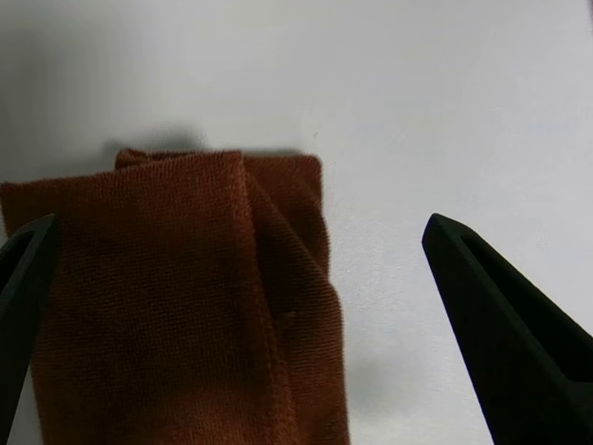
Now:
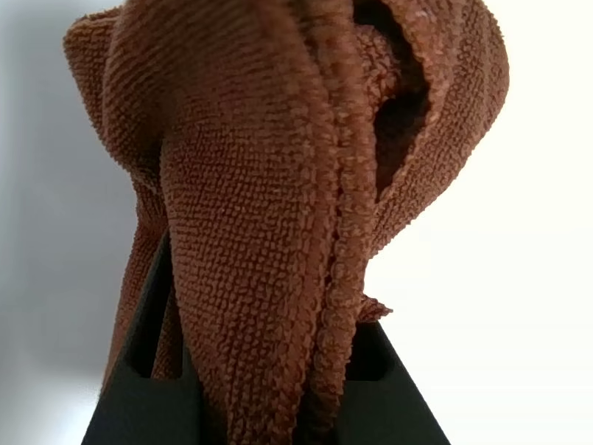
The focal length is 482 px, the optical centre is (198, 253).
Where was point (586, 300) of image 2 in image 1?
[587, 256]
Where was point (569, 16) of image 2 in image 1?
out of view
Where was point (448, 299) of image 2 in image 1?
[413, 293]
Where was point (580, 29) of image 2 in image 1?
out of view
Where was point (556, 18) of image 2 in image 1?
out of view
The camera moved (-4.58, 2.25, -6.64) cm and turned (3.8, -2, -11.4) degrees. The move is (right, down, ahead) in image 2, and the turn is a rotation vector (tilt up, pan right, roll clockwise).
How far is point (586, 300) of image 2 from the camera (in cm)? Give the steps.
In image 1: (587, 256)
Lens distortion: small
With the camera's turn undone = (587, 256) rotated by (-3.8, 2, 11.4) degrees = (607, 370)
Parallax in y = 370 - 300 = 70 px
Pixels from centre = 370 - 253 = 117 px
Depth = (focal length * move down - pixels from centre * move ahead) / parallax = (482 * 2.25 - 117 * (-6.64)) / 70 = (1084.5 - (-776.88)) / 70 = 1861.38 / 70 = 26.6 cm
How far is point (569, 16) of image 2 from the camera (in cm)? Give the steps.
In image 1: out of view, so can't triangulate
Depth by eye ≈ 26.6 cm
